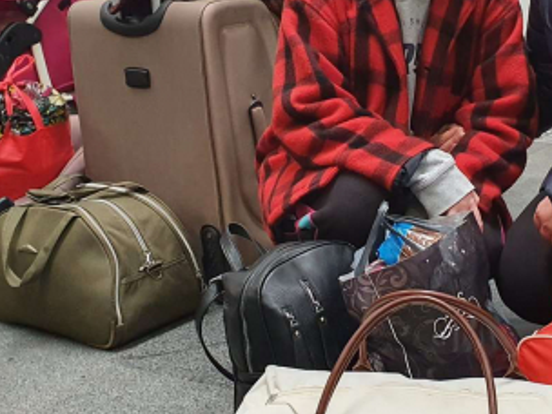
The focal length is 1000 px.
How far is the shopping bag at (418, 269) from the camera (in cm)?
172.5
